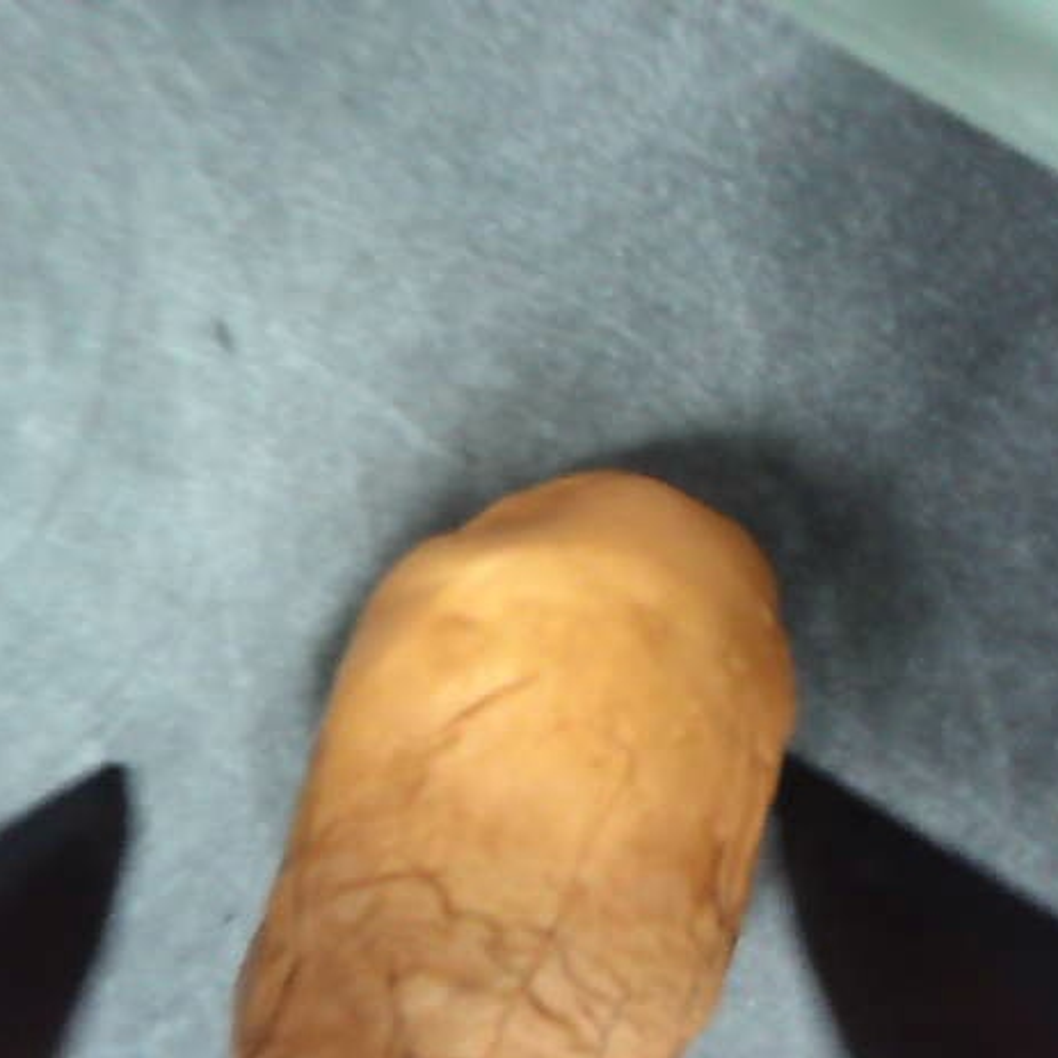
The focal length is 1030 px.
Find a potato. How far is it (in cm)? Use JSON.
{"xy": [508, 901], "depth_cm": 10.0}
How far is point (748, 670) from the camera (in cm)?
10.1
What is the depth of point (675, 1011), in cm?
10.1
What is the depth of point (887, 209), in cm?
12.7
